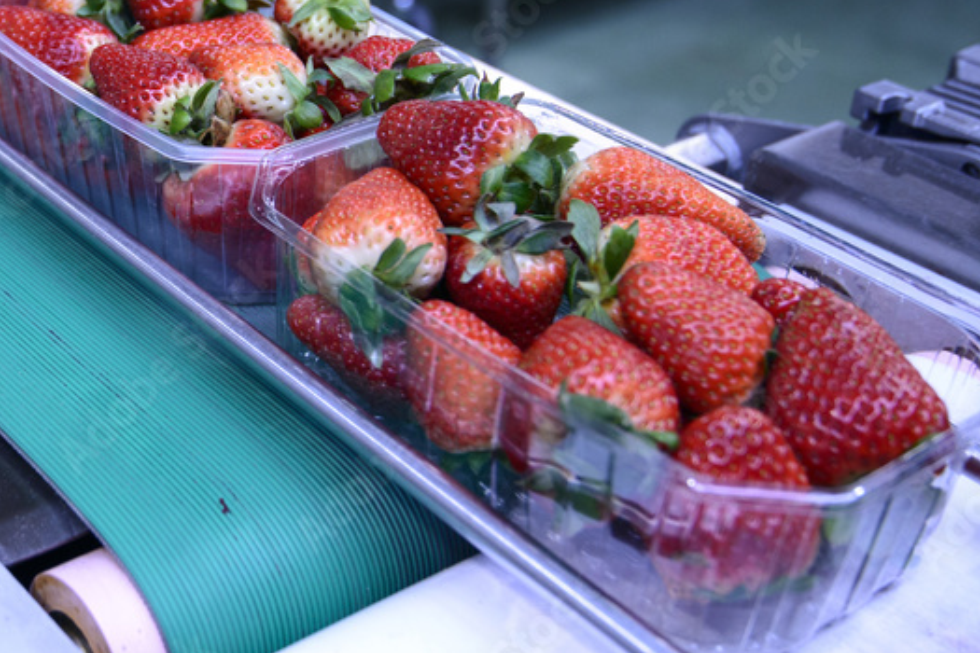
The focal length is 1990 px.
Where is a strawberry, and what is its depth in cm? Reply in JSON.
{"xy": [654, 194], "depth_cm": 53.8}
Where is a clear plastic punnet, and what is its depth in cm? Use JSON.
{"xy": [624, 476], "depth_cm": 45.5}
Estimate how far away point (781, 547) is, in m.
0.448
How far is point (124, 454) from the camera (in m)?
0.523
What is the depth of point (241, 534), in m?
0.500
